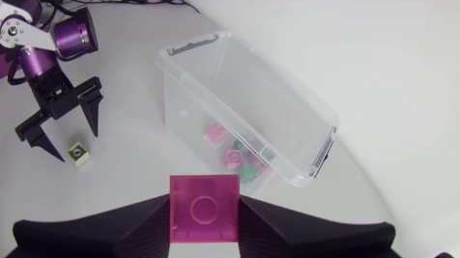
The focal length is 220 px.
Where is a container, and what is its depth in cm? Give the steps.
Location: (281, 143)
Opposite edges: (204, 162), (273, 64)
Size in pixels = √((273 - 204)² + (162 - 64)²) = 120 px
Actual size ≈ 22.3 cm
Distance = focal length × actual size / size in pixels = 220 × 22.3 / 120 = 40.9 cm
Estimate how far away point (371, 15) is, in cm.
36.3
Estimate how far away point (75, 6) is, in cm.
67.9
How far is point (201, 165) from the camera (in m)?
0.42
